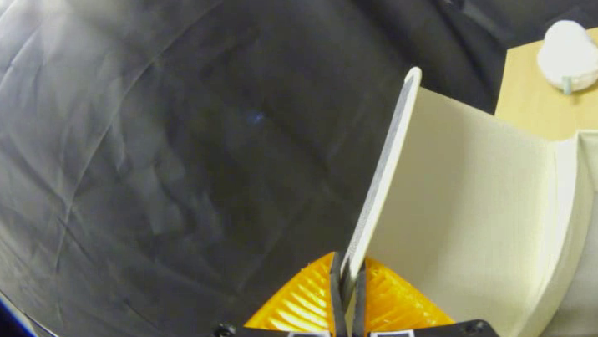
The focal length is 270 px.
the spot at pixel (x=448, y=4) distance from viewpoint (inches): 22.0
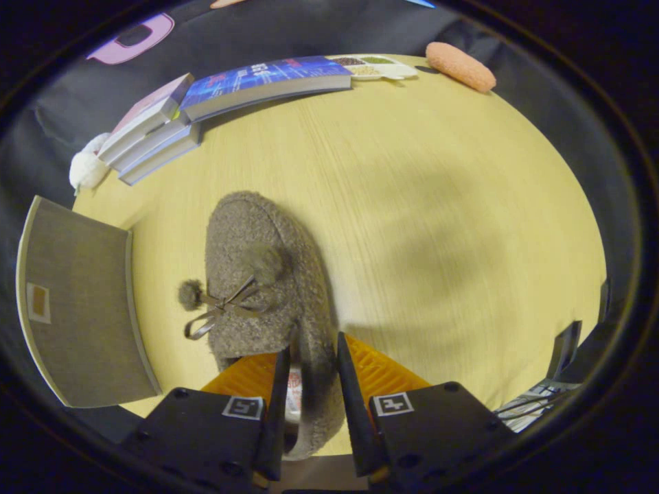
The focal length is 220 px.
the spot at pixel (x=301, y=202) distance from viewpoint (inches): 8.6
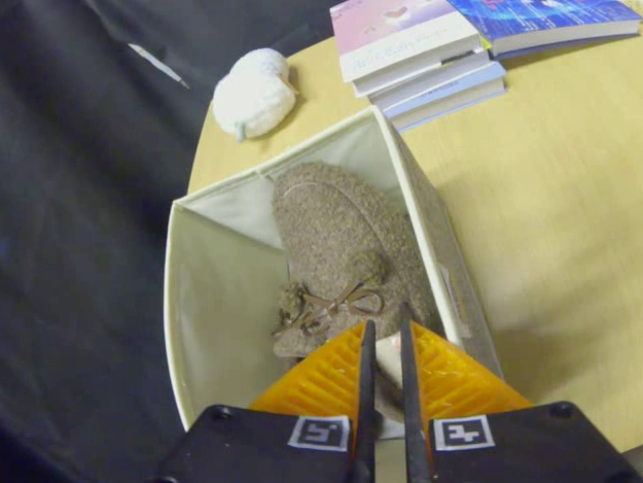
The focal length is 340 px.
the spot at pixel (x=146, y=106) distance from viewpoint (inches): 26.3
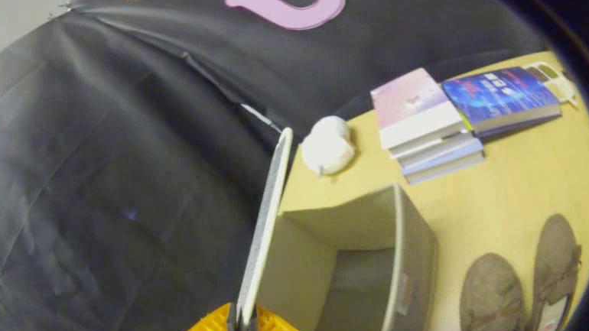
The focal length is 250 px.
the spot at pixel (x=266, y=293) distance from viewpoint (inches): 11.9
